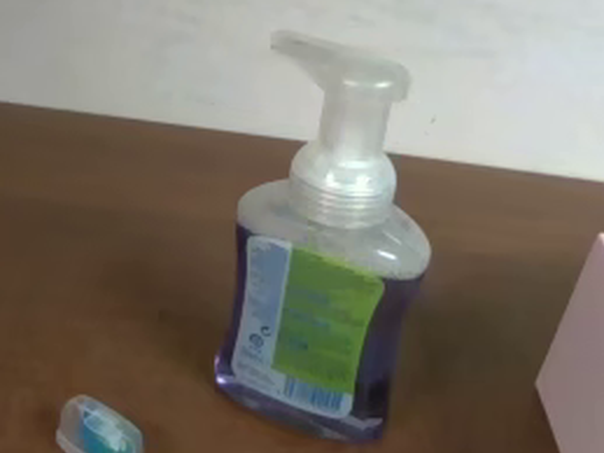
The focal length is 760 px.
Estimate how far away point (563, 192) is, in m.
0.615
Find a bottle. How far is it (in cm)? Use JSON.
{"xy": [334, 251], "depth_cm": 29.1}
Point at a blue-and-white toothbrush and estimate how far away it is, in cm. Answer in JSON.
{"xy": [101, 444], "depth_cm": 29.9}
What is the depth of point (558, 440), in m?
0.355
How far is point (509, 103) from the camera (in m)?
0.614
